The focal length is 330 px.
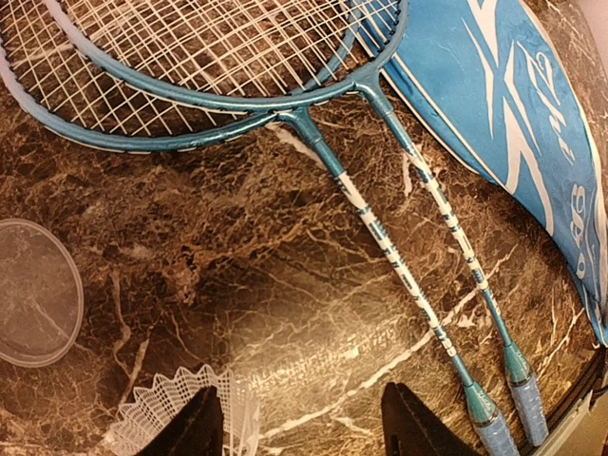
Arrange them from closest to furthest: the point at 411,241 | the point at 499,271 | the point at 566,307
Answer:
the point at 411,241
the point at 499,271
the point at 566,307

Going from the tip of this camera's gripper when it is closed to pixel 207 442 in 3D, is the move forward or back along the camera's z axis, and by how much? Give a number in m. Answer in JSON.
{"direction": "back", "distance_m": 0.028}

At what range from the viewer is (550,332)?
0.860 ft

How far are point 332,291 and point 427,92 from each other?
0.422ft

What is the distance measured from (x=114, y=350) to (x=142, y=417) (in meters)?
0.038

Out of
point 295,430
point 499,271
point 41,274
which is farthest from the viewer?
point 499,271

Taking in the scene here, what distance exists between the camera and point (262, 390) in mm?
152

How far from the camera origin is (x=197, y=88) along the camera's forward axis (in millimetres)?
139

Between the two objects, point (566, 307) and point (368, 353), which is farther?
point (566, 307)

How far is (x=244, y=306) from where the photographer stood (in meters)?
0.149

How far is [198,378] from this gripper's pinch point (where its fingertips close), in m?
0.071

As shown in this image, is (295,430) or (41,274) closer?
(41,274)

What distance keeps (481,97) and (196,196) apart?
7.88 inches

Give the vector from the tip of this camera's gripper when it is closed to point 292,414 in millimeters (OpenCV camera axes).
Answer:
(-5, 46, 65)

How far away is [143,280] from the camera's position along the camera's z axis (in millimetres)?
133

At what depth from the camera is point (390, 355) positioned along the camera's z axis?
180mm

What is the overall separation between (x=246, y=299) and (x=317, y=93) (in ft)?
0.327

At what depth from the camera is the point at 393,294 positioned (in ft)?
0.591

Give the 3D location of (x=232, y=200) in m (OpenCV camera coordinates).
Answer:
(-0.029, -0.013, 0.148)

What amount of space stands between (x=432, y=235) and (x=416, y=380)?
0.096 meters

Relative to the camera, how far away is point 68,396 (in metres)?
0.116

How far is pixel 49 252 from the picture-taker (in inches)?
4.58

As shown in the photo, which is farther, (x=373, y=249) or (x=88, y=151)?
(x=373, y=249)

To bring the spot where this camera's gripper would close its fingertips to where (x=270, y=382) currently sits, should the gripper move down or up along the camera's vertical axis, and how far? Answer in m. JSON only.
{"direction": "down", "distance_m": 0.024}

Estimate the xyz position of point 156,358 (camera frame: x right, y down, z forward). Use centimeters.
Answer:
(-6.5, 6.0, 13.4)

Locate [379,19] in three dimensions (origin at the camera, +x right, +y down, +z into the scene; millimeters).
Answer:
(49, -123, 159)

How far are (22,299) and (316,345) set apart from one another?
148 mm
